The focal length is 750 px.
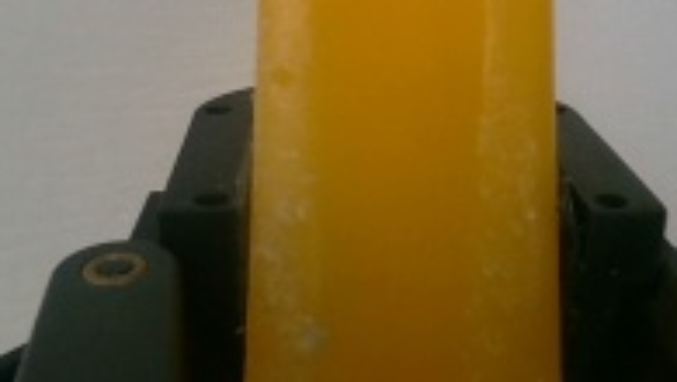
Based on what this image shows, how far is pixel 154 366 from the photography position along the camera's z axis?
0.209 ft

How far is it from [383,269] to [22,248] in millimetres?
83

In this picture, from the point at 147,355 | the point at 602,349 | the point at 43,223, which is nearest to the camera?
the point at 147,355

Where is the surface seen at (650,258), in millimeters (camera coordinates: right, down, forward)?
(33, 7, 81)

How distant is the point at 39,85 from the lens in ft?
0.449

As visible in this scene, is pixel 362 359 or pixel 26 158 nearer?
pixel 362 359

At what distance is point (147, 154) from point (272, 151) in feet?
0.201

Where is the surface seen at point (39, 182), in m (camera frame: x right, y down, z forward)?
(-0.054, -0.002, 0.135)

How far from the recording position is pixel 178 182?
88 mm

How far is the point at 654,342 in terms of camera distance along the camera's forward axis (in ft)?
0.261

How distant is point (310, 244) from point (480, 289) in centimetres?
1.8

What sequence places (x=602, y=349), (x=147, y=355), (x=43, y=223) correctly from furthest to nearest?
(x=43, y=223)
(x=602, y=349)
(x=147, y=355)

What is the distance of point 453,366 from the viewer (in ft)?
0.251

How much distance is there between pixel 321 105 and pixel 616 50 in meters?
0.086

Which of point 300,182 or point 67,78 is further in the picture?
point 67,78

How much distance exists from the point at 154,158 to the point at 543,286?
0.081 m

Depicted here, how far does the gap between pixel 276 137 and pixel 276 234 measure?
0.011 meters

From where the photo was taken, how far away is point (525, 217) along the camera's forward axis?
0.264 ft

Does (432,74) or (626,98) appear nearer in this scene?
(432,74)

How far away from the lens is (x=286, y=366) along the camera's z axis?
77 mm

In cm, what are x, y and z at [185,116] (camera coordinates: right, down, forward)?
(-2.8, -1.4, 13.8)

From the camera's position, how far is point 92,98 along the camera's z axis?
0.137 m

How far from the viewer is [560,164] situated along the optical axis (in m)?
0.090
